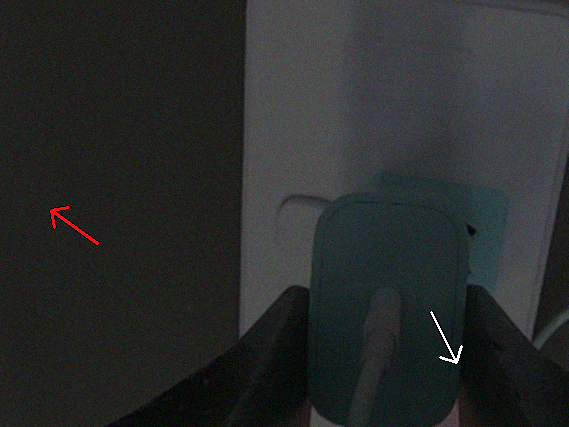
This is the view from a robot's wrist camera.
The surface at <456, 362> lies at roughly five inches from the camera.
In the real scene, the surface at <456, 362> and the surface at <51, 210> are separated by six inches, point to point.
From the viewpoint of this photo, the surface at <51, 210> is nine inches away.
